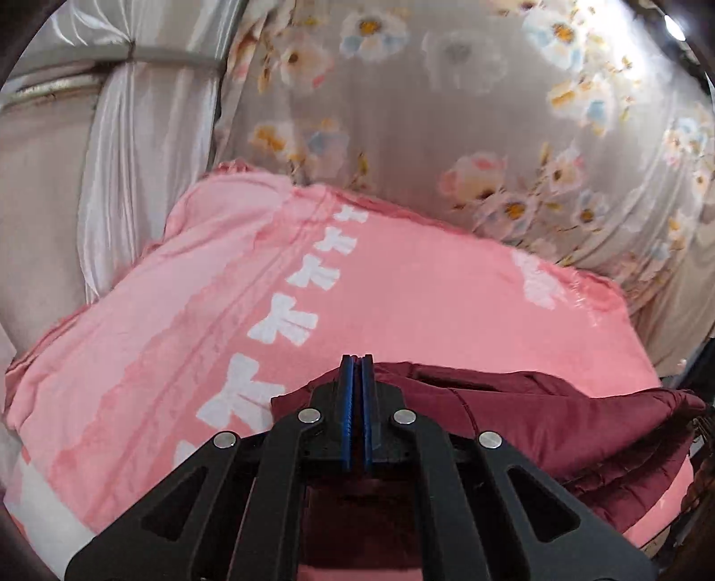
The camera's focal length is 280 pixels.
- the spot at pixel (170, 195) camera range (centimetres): 53.3
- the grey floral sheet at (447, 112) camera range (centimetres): 55.5
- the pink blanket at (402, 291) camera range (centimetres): 56.5
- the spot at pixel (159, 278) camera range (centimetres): 42.7
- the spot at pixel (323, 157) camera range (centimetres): 72.4
